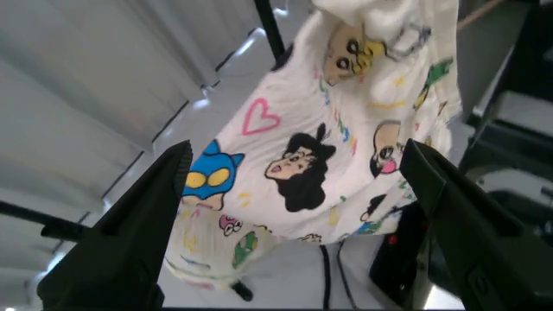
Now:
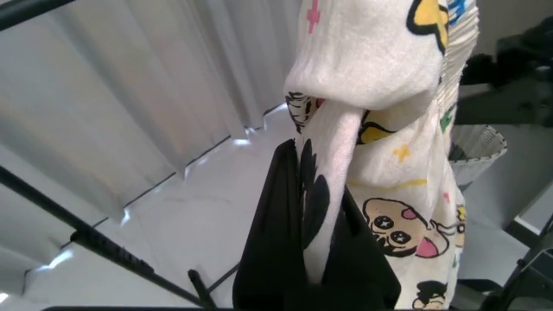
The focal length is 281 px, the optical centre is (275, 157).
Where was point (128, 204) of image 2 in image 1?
[105, 193]
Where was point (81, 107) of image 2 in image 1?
[13, 106]
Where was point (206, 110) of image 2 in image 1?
[155, 78]
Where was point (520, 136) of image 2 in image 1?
[468, 31]
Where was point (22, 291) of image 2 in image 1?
[28, 304]
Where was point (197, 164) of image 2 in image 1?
[163, 137]
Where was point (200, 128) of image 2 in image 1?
[154, 99]
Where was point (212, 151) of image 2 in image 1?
[175, 120]
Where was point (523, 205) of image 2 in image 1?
[477, 96]
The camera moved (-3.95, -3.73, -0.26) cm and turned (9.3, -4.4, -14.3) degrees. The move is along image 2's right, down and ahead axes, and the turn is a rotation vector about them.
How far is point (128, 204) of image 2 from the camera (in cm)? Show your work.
Match in image 1: (105, 193)
Lens distortion: small
Without the rotation = (105, 193) rotated by (-9.3, 4.4, 14.3) degrees = (121, 197)
Shift in x = 121 - 128 = -7 px, too small to triangulate
Estimated depth: about 151.6 cm
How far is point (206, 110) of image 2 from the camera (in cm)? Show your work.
Match in image 1: (155, 78)
Lens distortion: small
Without the rotation = (155, 78) rotated by (-9.3, 4.4, 14.3) degrees = (200, 104)
Shift in x = 200 - 206 = -6 px, too small to triangulate
Estimated depth: about 148.4 cm
